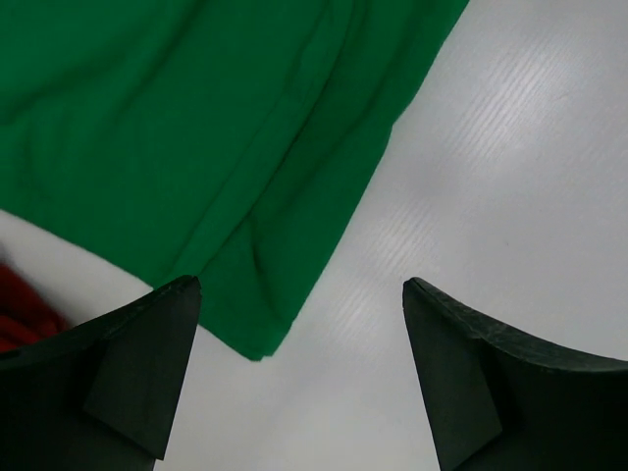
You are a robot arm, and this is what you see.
Which way, and how far, should the hand shift sideways to be centered on the green cloth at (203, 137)? Report lengths in mm. Tell me briefly.
=> About 70 mm to the left.
What is the projected distance from the fingertips to the green cloth along the approach direction? Report lengths in mm. Tell me briefly.
=> Close to 136 mm.
